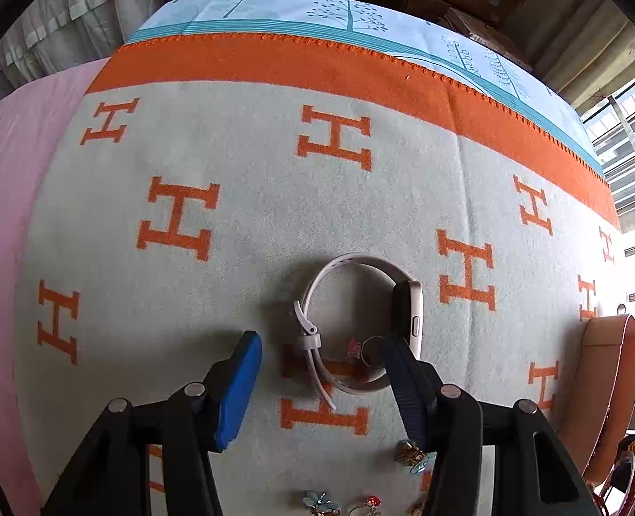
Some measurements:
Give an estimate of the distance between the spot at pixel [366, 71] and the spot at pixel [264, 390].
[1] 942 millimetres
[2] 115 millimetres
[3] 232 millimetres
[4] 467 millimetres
3
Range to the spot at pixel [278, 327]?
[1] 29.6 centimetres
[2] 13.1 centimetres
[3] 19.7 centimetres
2
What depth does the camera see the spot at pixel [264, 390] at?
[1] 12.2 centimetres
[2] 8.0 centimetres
1
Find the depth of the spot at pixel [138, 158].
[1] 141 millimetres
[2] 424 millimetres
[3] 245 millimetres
1
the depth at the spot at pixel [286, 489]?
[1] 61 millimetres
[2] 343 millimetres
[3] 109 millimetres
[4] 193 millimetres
3
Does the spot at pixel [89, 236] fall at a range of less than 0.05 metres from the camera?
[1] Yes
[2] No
2
